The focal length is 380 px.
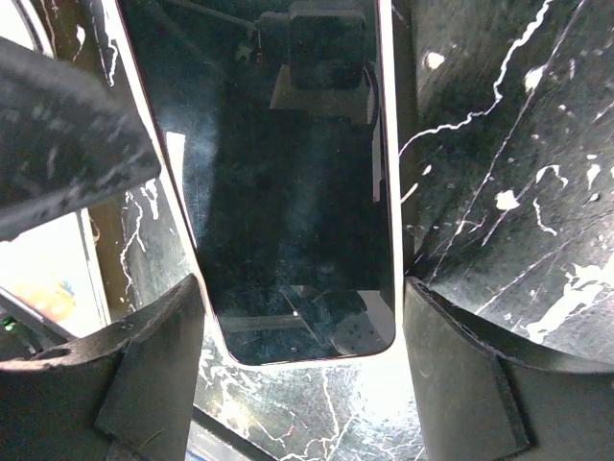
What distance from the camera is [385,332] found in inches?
5.68

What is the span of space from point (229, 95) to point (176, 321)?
0.220 ft

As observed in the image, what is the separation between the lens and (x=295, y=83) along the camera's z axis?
0.108 m

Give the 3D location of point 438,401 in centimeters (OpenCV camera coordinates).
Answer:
(3.5, 4.6, 10.3)

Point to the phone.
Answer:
(298,192)

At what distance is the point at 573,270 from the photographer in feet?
0.391

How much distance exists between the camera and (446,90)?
0.111 metres

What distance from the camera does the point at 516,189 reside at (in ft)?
0.378

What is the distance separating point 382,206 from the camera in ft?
0.406

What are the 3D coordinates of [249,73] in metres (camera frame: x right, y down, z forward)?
(-0.018, -0.047, 0.108)

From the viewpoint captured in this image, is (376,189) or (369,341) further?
(369,341)

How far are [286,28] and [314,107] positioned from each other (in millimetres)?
22

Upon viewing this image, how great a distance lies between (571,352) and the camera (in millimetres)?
133

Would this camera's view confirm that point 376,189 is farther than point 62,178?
Yes

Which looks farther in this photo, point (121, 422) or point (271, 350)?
point (271, 350)

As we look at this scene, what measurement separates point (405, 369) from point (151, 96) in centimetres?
15.2

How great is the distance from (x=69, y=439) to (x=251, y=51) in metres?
0.099

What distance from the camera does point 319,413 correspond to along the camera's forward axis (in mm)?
226
